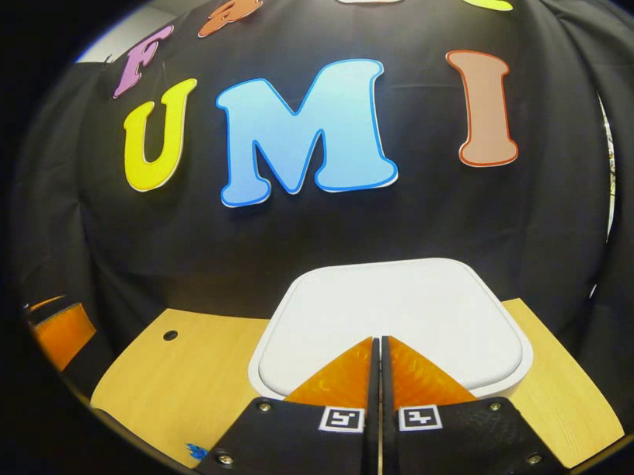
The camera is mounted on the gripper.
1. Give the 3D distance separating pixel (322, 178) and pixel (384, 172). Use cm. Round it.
about 11 cm
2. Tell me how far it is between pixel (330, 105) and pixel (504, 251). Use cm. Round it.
about 53 cm
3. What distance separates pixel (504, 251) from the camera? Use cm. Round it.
about 46 cm
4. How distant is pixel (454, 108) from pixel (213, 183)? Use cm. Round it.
about 53 cm
